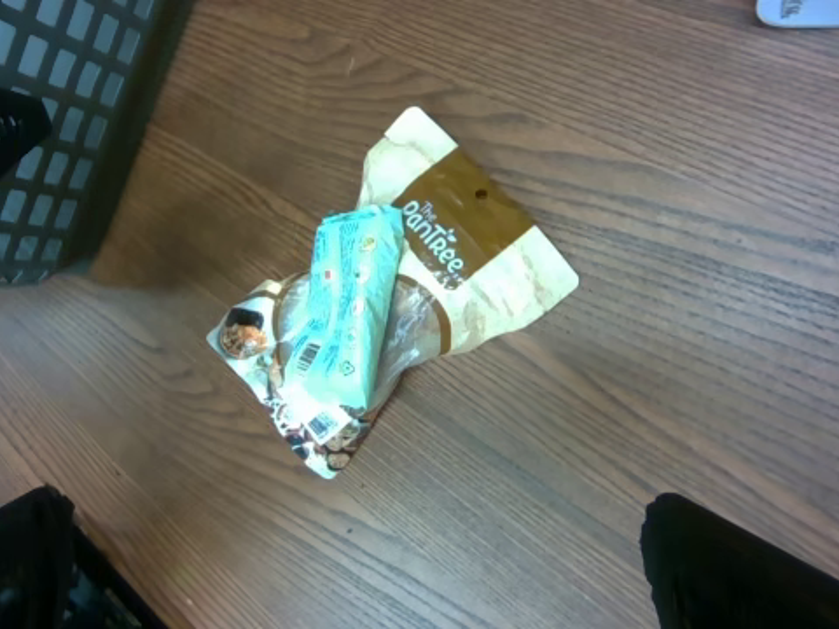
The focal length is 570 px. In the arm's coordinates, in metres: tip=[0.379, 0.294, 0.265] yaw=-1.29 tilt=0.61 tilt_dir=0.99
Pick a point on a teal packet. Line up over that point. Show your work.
Teal packet: at (360, 236)
Spot straight below the gripper: (562, 381)
Offset right in the picture ≈ -0.110 m
Offset up in the picture ≈ 0.086 m
Picture right, in the arm's axes = (cos(yaw), sin(yaw)) = (cos(-1.29), sin(-1.29)) = (0.277, -0.961)
Picture up, in the arm's axes = (-sin(yaw), cos(yaw)) = (0.961, 0.277)
Move = offset right × picture right + offset up × picture up = -0.110 × (0.277, -0.961) + 0.086 × (0.961, 0.277) = (0.052, 0.130) m
Goal = tip + move = (0.379, 0.294) + (0.052, 0.130) = (0.431, 0.424) m
Distance to move = √(0.052² + 0.130²) = 0.140 m
Lined up before the move (within 0.02 m)? 0.140 ≥ 0.02, so no
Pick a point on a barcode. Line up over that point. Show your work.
Barcode: at (313, 348)
Spot straight below the gripper: (562, 381)
Offset right in the picture ≈ -0.150 m
Offset up in the picture ≈ 0.018 m
Picture right, in the arm's axes = (cos(yaw), sin(yaw)) = (cos(-1.29), sin(-1.29)) = (0.277, -0.961)
Picture up, in the arm's axes = (-sin(yaw), cos(yaw)) = (0.961, 0.277)
Move = offset right × picture right + offset up × picture up = -0.150 × (0.277, -0.961) + 0.018 × (0.961, 0.277) = (-0.024, 0.149) m
Goal = tip + move = (0.379, 0.294) + (-0.024, 0.149) = (0.355, 0.443) m
Distance to move = √((-0.024)² + 0.149²) = 0.151 m
Lined up before the move (within 0.02 m)? 0.151 ≥ 0.02, so no
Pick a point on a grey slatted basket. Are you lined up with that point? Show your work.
Grey slatted basket: at (81, 53)
Spot straight below the gripper: (562, 381)
Offset right in the picture ≈ -0.329 m
Offset up in the picture ≈ 0.233 m
Picture right, in the arm's axes = (cos(yaw), sin(yaw)) = (cos(-1.29), sin(-1.29)) = (0.277, -0.961)
Picture up, in the arm's axes = (-sin(yaw), cos(yaw)) = (0.961, 0.277)
Move = offset right × picture right + offset up × picture up = -0.329 × (0.277, -0.961) + 0.233 × (0.961, 0.277) = (0.133, 0.381) m
Goal = tip + move = (0.379, 0.294) + (0.133, 0.381) = (0.512, 0.675) m
Distance to move = √(0.133² + 0.381²) = 0.404 m
Lined up (within 0.02 m)? 0.404 ≥ 0.02, so no
